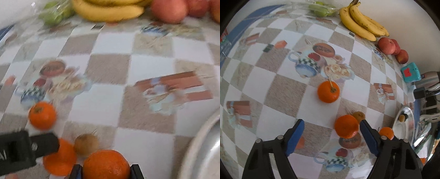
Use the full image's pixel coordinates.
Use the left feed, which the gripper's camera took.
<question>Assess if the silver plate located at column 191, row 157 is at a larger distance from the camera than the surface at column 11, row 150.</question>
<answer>yes</answer>
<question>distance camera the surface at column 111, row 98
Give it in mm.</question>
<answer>205</answer>
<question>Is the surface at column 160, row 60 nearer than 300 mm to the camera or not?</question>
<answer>yes</answer>
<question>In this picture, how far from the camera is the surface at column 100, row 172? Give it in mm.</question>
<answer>96</answer>
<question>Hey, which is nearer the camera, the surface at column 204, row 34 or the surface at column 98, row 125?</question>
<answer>surface at column 98, row 125</answer>
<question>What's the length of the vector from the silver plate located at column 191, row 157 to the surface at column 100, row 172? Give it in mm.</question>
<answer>79</answer>
